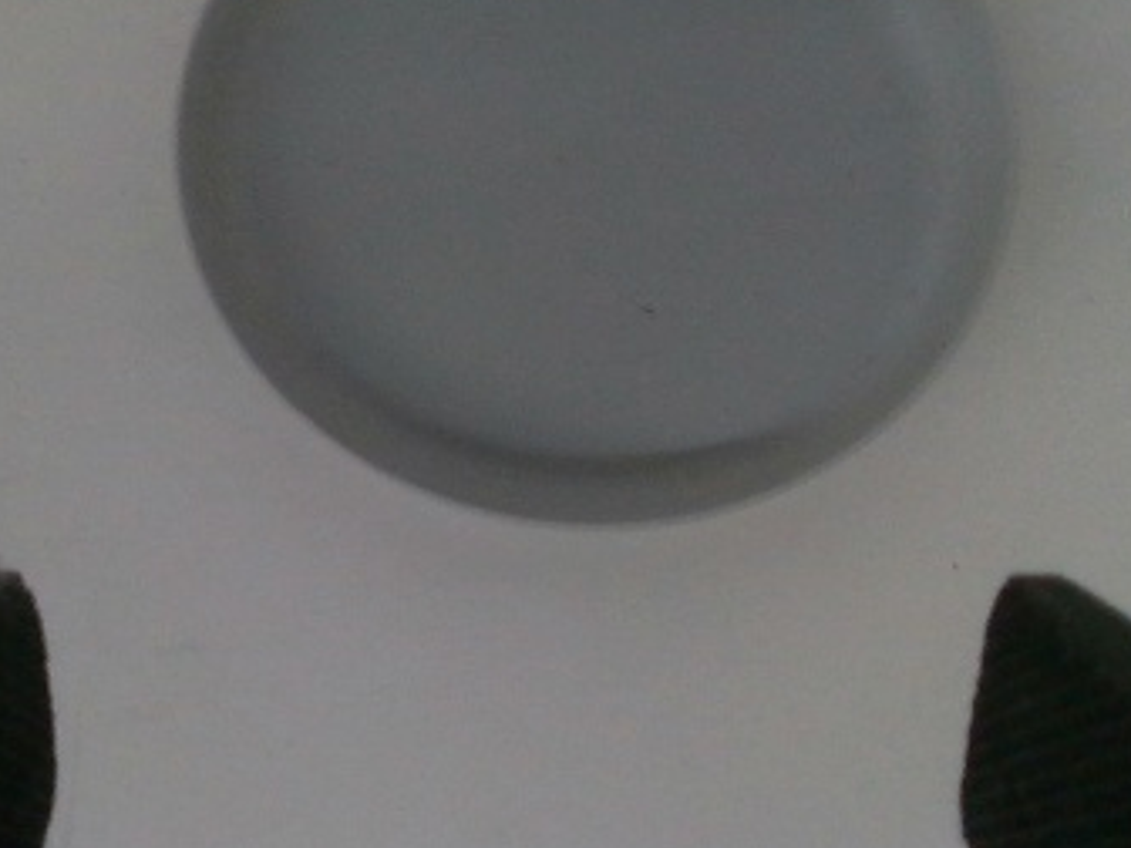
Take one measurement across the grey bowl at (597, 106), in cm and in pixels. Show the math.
Actual span ≈ 19.4 cm
Edge pixels: (180, 149), (1004, 149)
Apparent span = 1004 - 180 = 824 px
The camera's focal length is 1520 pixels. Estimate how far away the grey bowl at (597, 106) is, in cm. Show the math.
Distance = focal length × actual span / apparent span = 1520 × 19.4 / 824 = 35.8 cm
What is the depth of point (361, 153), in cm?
36.6
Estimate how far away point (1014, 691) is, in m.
0.11
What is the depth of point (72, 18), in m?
0.39
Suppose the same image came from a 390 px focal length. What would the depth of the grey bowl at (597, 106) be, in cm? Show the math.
Distance = focal length × actual span / apparent span = 390 × 19.4 / 824 = 9.2 cm
